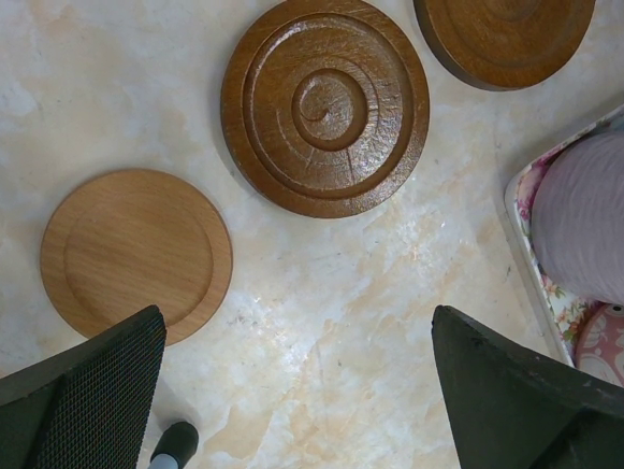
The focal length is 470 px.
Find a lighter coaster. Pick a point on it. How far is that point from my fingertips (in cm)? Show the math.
Where the fingertips would meet: at (297, 318), depth: about 14.9 cm
Lighter coaster: at (135, 253), depth: about 22.6 cm
Ahead = object depth - fingertip depth = 22.6 - 14.9 = 7.7 cm
Right of the fingertips: about -7.9 cm
Down from the fingertips: about -2.2 cm
Distance = sqrt(ahead^2 + right^2 + down^2) = sqrt(7.7^2 + (-7.9)^2 + (-2.2)^2) = 11.2 cm
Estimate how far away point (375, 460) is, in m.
0.289
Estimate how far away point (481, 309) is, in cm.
29.0
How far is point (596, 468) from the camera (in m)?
0.069
